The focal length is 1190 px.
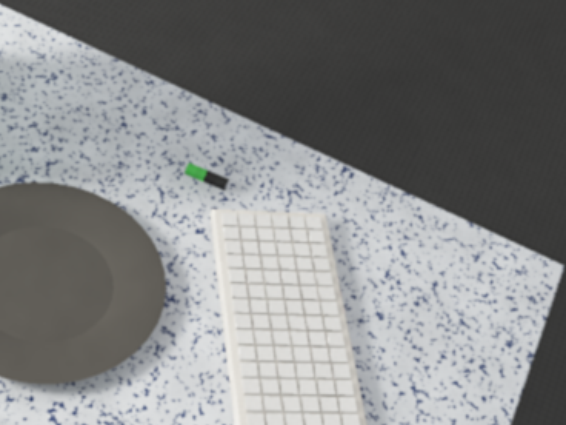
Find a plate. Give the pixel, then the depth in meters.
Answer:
[40,282], 1.208 meters

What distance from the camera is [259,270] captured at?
1269mm

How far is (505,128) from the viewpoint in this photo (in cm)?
274.1

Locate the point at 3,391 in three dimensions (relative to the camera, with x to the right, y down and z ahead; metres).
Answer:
(-0.266, 0.171, 1.124)

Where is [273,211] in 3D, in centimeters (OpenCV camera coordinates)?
(-1.1, -0.1, 132.7)

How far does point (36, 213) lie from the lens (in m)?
1.257

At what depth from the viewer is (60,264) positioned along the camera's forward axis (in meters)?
1.228

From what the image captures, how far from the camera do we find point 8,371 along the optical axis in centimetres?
112.4

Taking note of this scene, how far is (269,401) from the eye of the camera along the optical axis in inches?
45.91

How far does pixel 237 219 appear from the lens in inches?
51.47

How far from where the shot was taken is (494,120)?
2749 millimetres
